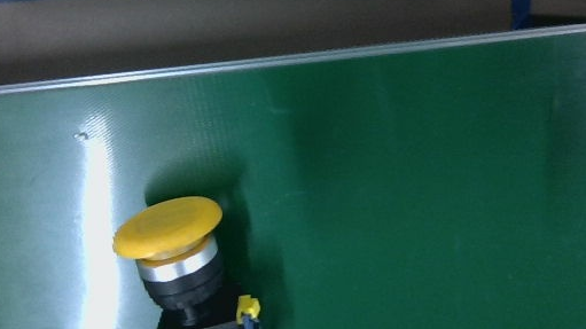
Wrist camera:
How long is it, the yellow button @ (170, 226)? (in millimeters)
38 mm
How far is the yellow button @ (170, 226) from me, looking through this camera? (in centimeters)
18.5 cm
